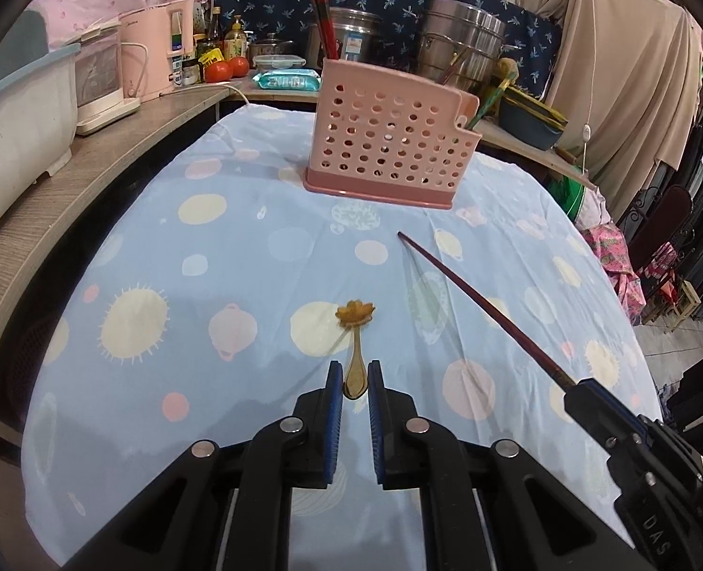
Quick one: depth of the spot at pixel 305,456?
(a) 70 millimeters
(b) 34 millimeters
(a)
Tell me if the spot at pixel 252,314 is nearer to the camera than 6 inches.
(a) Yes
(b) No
(b)
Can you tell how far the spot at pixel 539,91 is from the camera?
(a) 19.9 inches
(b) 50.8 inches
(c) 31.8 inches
(c)
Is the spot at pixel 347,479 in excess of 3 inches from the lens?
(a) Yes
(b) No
(a)
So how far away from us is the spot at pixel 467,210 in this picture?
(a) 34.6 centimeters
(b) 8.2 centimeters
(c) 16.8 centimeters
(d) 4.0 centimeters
(a)
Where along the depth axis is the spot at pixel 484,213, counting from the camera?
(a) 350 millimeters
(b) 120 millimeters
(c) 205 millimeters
(a)
